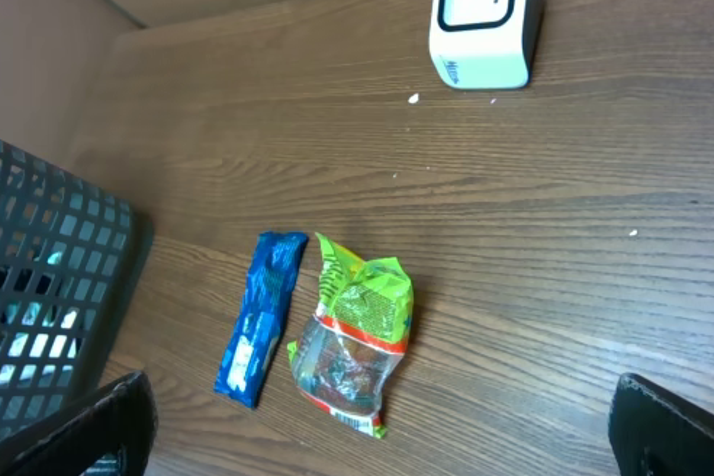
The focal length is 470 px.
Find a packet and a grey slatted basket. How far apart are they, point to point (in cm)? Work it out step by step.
Packet: pixel (350, 346), depth ≈ 40.1 cm
Grey slatted basket: pixel (34, 243), depth ≈ 53.7 cm
Difference across the image ≈ 38.2 cm
Depth difference = 53.7 - 40.1 = 13.6 cm
Straight-line distance = sqrt(difference across the image^2 + depth difference^2) = sqrt(38.2^2 + 13.6^2) = 40.5 cm
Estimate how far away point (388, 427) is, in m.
0.411
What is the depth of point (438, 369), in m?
0.405
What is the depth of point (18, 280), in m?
0.527
